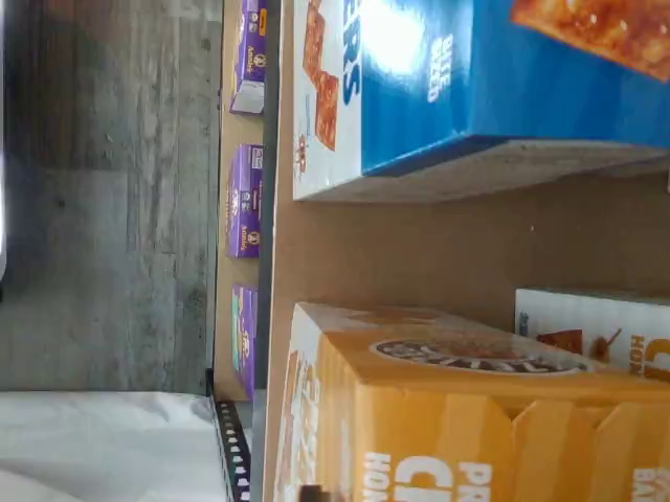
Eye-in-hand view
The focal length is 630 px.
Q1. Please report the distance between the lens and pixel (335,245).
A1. Its depth is about 13.0 inches.

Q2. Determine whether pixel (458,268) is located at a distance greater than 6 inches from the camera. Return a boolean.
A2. true

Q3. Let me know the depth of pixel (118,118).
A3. It's roughly 39.0 inches from the lens.

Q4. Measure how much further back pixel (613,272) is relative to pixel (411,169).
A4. Pixel (613,272) is farther by 7.6 inches.

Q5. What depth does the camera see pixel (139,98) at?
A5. 39.3 inches from the camera.

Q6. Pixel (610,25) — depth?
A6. 4.7 inches, roughly.

